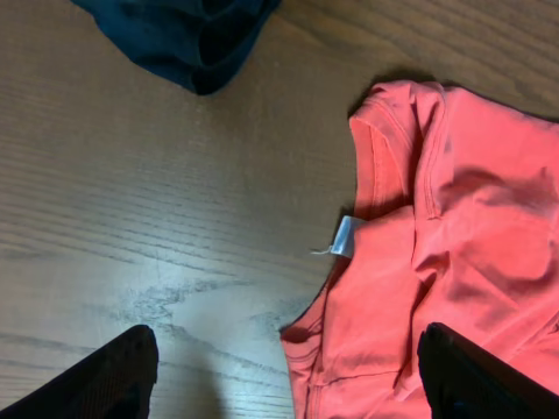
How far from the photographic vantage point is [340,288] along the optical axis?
0.294m

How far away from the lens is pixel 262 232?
28.9 cm

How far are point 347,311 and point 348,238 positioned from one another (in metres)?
0.060

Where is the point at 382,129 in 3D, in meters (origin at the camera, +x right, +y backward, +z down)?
(0.078, -0.282, -0.060)

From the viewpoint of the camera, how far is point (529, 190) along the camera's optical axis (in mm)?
309

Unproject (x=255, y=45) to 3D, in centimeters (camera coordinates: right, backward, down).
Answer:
(-1.6, -26.5, -11.5)

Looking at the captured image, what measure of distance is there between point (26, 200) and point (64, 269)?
2.10 inches

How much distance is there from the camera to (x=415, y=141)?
287mm

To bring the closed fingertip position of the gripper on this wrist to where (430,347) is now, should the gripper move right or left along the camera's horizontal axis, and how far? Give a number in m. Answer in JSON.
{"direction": "right", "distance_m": 0.037}

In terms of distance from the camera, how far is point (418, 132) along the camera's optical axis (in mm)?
286

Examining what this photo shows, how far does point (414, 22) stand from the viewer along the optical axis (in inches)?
11.06

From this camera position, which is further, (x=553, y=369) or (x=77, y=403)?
(x=553, y=369)

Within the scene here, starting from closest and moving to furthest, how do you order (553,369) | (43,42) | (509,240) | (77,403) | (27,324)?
(77,403), (43,42), (27,324), (509,240), (553,369)

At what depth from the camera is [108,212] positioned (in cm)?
26.8

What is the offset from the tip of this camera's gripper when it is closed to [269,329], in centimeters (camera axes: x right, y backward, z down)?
(-0.9, -20.8, 6.3)

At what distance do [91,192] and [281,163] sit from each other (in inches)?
5.31

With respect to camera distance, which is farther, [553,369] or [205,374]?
[553,369]

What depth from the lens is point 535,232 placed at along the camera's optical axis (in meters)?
0.300

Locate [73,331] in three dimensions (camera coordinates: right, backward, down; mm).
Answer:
(-150, -278, 89)

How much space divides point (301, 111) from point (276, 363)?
0.202m

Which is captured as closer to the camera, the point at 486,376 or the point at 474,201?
the point at 486,376

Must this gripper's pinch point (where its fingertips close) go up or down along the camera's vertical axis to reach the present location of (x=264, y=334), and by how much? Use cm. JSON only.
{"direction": "down", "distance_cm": 6.6}

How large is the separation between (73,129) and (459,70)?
28.8 centimetres

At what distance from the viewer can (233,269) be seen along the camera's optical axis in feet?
0.952

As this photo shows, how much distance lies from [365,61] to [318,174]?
0.298 feet

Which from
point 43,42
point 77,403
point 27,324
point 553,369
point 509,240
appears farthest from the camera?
point 553,369

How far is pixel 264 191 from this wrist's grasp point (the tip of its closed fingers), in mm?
195
